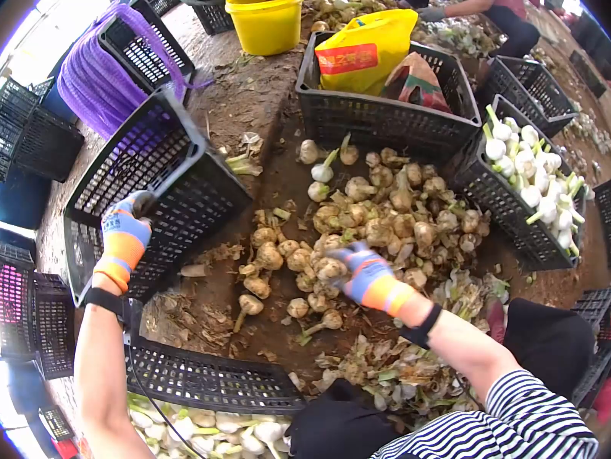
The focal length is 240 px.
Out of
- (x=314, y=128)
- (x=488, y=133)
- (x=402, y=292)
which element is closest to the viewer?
(x=402, y=292)

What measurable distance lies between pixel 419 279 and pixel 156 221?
1.863 ft

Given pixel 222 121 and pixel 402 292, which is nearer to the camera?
pixel 402 292

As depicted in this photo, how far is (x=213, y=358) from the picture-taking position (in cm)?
49.2

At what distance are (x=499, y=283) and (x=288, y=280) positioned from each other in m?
0.632

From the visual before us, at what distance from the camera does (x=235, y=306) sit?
0.566m

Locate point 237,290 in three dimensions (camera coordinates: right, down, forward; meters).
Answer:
(-0.178, 0.156, 0.580)

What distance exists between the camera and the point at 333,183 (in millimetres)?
623

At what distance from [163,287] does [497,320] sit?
0.918m

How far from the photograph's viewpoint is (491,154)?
1.264ft

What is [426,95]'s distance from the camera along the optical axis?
1.457ft

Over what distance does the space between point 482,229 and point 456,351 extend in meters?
0.409

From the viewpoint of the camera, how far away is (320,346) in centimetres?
57.4

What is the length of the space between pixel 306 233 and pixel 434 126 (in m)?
0.430

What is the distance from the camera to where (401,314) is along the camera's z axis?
0.322m

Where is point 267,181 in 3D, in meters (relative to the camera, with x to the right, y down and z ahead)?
(-0.106, -0.133, 0.636)

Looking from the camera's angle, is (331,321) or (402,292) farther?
(331,321)

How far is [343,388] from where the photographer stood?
42.3 cm

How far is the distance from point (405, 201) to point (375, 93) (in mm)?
285

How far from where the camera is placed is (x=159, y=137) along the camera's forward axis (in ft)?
1.566

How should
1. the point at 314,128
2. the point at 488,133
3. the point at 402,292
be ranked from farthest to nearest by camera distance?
the point at 314,128, the point at 488,133, the point at 402,292

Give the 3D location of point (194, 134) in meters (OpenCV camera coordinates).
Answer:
(-0.172, -0.149, 0.317)
